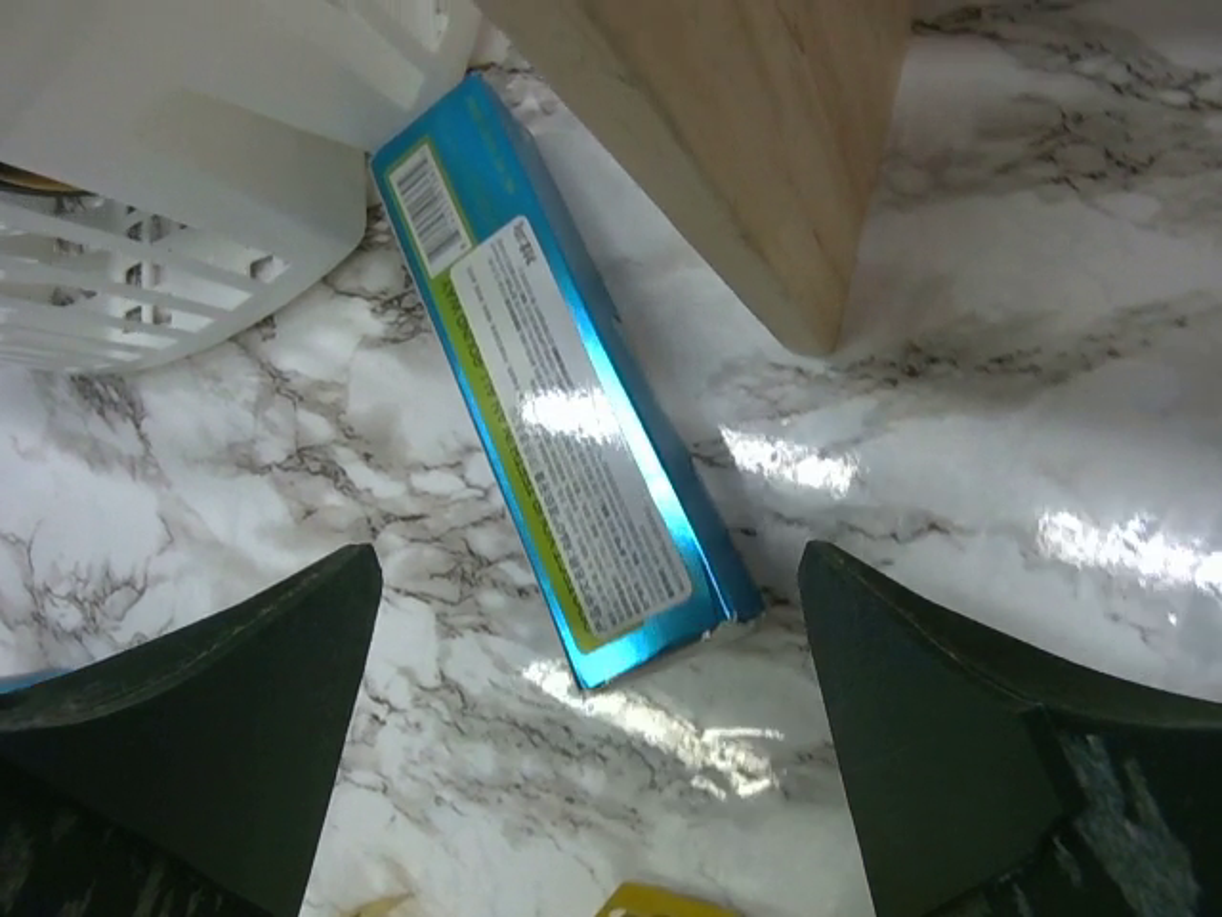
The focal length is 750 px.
* **the silver-blue toothpaste carton at pixel [634, 558] grasp width:** 4.8 centimetres
